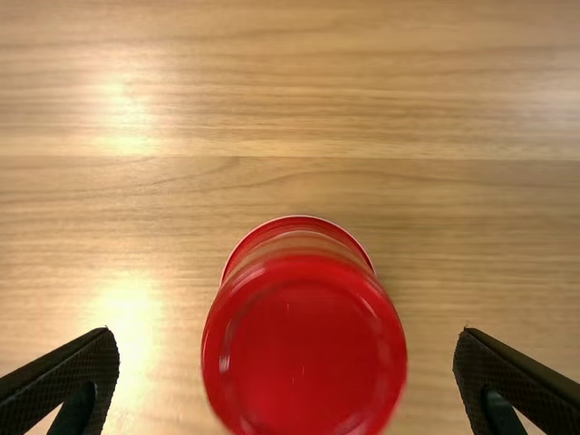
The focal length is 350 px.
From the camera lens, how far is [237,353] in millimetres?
104

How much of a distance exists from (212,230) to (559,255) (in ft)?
0.701

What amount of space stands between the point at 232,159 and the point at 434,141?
0.413 ft

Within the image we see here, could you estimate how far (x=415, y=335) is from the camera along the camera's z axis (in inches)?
8.39

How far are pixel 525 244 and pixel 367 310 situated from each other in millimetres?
165

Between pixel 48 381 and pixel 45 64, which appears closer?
pixel 48 381

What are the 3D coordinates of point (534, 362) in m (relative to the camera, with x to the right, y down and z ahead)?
(0.050, 0.029, 0.070)

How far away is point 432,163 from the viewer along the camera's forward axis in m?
0.217

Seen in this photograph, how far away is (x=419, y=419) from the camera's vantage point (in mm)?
211

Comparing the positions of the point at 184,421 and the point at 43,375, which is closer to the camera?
the point at 43,375

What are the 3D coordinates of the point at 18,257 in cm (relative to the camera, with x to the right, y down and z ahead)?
(-16.9, 2.5, 22.1)

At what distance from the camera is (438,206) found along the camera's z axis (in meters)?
0.216

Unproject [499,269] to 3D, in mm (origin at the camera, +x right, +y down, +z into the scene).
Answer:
(132, 31, 213)

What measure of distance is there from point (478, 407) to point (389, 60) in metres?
0.200

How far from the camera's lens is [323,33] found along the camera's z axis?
0.726 ft

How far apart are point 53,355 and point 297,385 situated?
0.064m

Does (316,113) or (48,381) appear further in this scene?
(316,113)

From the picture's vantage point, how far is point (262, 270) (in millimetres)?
104

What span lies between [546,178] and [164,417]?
0.913 feet

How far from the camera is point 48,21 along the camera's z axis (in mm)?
226

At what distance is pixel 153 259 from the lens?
219mm
